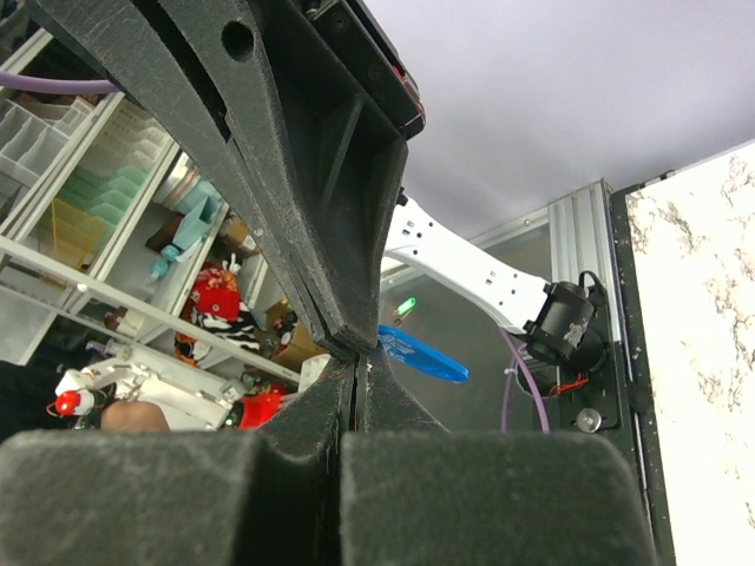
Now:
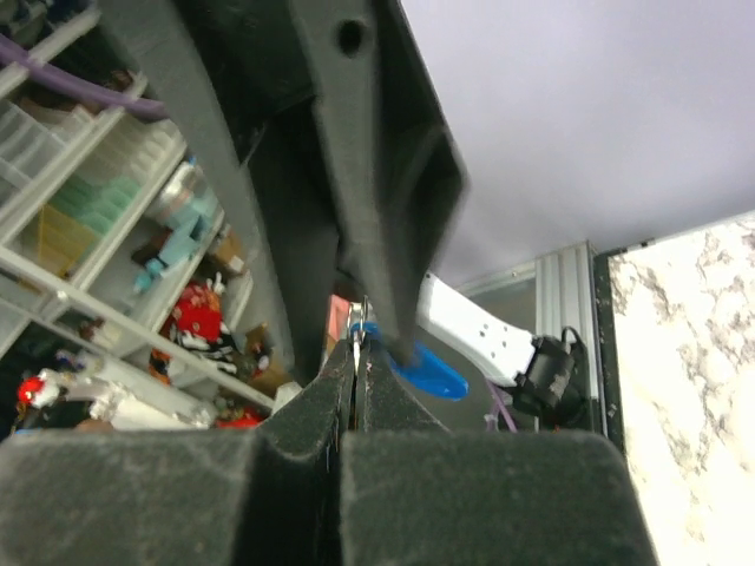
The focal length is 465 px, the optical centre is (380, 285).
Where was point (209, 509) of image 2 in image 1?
on the gripper
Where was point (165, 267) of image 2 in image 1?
[180, 251]
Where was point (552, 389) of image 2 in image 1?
[567, 338]
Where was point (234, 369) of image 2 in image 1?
[257, 346]
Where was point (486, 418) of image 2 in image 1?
[506, 371]
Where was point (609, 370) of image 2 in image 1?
[631, 313]
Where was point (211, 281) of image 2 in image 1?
[227, 262]
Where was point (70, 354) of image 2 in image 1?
[99, 345]
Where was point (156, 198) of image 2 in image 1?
[162, 183]
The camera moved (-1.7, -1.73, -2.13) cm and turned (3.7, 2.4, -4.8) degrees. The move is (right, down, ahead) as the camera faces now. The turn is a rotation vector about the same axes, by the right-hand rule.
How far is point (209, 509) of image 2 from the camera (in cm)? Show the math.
Match in image 1: it moves with the camera, so can't triangulate
Depth ≈ 3.1 cm
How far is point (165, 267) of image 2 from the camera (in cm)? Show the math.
Match in image 1: (180, 251)
Lens distortion: small
With the camera's turn undone = (180, 251) rotated by (-3.7, -2.4, 4.8) degrees = (160, 263)
Disparity in x = 160 - 165 = -5 px, too small to triangulate
Depth ≈ 222.1 cm
